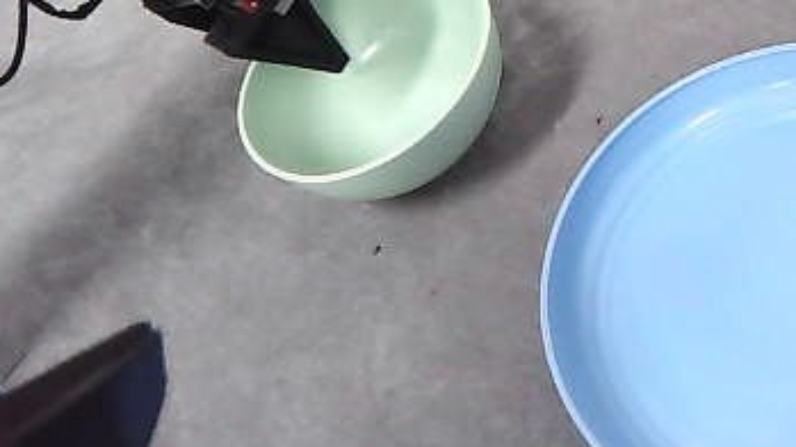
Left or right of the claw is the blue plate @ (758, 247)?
Right

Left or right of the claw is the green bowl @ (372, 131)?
Left

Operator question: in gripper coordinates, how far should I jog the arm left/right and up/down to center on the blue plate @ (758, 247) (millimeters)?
85 millimeters to the right, 125 millimeters down

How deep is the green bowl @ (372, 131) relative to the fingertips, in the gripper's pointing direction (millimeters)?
Approximately 381 millimeters

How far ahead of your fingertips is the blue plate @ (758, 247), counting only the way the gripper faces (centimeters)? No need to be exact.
Approximately 25 centimeters

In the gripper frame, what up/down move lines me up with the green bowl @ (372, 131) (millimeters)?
130 millimeters down

